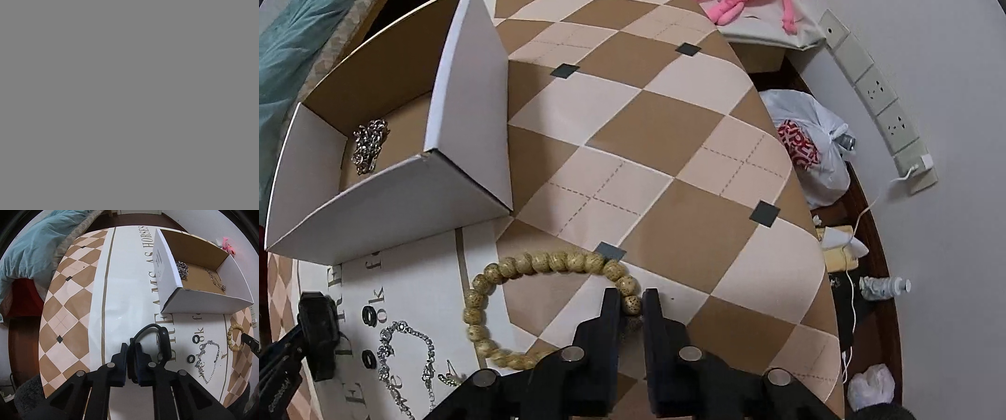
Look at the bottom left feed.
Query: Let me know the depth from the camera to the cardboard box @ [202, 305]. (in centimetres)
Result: Somewhere near 9.9 cm.
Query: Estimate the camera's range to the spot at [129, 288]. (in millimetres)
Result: Roughly 151 mm from the viewpoint.
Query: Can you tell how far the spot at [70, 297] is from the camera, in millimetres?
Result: Approximately 154 mm.
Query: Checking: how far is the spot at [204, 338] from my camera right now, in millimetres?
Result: Roughly 125 mm from the viewpoint.
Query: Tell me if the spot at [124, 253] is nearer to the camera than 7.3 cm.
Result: nope
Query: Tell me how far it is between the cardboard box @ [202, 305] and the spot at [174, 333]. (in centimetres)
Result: 5.6 cm or so.
